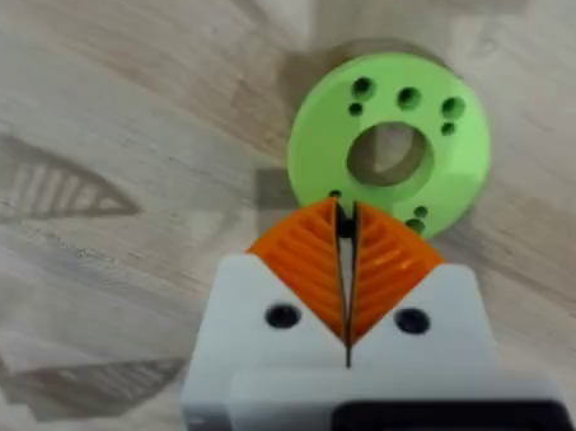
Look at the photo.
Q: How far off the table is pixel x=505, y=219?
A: Measured up from the table, pixel x=505, y=219 is at 0 mm.
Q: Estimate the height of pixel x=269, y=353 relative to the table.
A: Measured up from the table, pixel x=269, y=353 is at 129 mm.
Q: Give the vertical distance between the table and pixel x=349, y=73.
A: Pixel x=349, y=73 is 46 mm above the table.
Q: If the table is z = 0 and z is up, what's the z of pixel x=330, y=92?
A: Relative to the table, the height of pixel x=330, y=92 is 47 mm.
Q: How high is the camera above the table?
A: The lens's height over the table is 204 mm.
